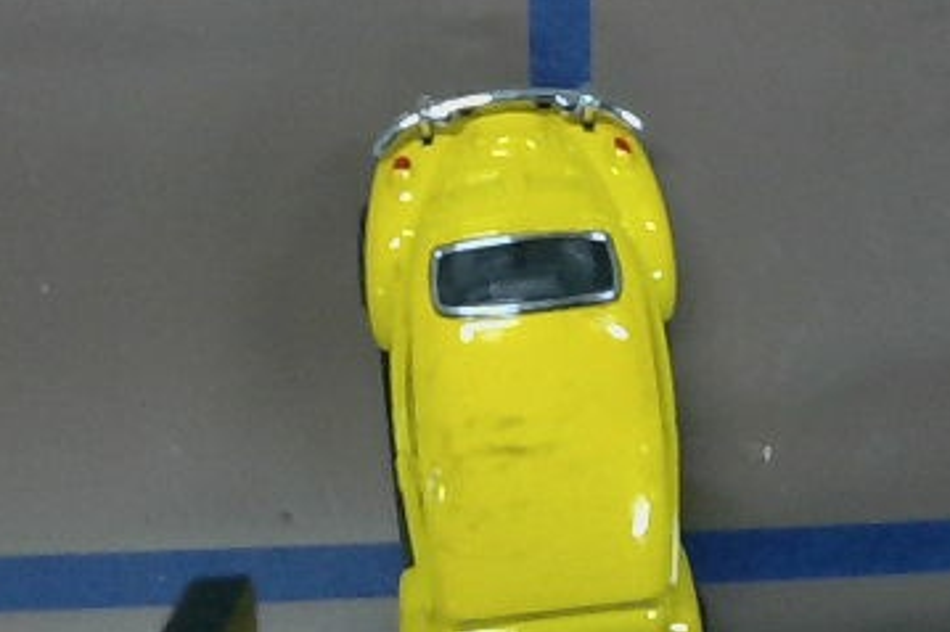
(1) Check whether the end effector's approach axis comes within 2cm of the car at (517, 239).
Solution: no
